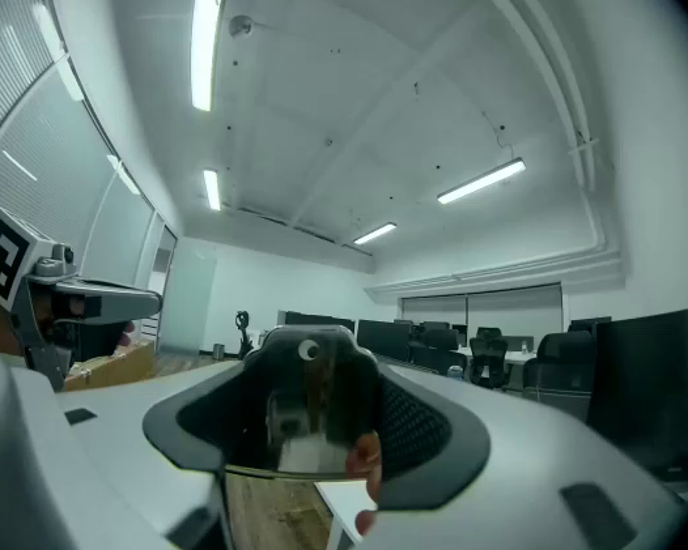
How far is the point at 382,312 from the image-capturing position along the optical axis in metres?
5.37

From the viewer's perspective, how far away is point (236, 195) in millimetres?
3637

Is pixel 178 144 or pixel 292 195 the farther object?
pixel 292 195

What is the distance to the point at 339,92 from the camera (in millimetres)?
1744

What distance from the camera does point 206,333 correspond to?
346.9 centimetres

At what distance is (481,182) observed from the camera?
2.01 meters

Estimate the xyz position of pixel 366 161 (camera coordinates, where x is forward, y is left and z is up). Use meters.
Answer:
(2.754, -0.383, 1.725)

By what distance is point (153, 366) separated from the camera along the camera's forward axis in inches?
78.09

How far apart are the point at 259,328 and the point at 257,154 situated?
3504mm

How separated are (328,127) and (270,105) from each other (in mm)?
821

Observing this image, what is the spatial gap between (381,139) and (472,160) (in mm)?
1340

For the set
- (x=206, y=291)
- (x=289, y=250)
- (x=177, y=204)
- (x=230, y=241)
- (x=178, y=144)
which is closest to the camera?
(x=178, y=144)

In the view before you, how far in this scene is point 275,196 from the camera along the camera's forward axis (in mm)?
3859

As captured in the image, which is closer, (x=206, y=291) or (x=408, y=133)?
(x=408, y=133)

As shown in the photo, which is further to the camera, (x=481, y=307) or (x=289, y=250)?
(x=289, y=250)

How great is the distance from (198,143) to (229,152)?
0.56 m

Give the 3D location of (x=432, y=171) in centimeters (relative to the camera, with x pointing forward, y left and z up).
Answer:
(274.3, -139.4, 156.9)

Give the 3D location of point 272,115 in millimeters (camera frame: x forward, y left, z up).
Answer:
(2045, 884, 2123)

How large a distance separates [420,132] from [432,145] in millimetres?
272

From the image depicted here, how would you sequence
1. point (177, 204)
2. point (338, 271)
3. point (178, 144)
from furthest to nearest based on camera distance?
point (338, 271), point (177, 204), point (178, 144)

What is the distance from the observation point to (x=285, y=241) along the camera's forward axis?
185.95 inches

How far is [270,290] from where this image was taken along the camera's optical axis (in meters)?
4.31

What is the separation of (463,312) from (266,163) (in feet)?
15.34
